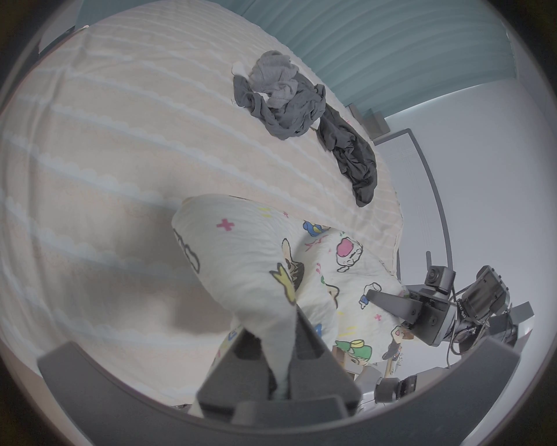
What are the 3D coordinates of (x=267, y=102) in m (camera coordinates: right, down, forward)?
(-0.023, -0.250, 0.259)

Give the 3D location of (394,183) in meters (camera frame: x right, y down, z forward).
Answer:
(1.066, -0.361, 1.140)

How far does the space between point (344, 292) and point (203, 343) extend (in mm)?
173

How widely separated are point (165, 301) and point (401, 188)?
5.236 feet

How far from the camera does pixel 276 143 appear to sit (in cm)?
30.3

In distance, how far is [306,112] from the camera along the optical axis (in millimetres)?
302

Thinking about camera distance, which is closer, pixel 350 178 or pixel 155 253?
pixel 155 253

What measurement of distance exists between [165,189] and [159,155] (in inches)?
1.89

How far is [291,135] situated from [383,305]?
1.243 ft

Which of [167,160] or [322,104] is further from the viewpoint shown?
[322,104]

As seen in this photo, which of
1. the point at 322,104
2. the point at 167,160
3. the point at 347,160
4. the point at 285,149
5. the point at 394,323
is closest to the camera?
the point at 394,323

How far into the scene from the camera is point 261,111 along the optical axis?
268mm

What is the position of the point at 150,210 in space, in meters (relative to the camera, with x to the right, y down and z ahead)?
(-0.140, -0.013, 0.134)

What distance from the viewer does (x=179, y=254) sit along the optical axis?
149 mm

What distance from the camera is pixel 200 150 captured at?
0.189 meters

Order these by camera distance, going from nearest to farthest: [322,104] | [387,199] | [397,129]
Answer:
1. [322,104]
2. [387,199]
3. [397,129]

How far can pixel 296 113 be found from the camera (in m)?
0.277

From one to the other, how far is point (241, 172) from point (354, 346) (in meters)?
0.275

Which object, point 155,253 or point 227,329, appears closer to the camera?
point 155,253

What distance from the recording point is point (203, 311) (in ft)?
0.497

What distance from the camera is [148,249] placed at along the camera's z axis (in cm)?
12.6

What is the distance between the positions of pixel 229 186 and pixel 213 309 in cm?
16.7

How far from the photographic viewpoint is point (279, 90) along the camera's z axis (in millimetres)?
242
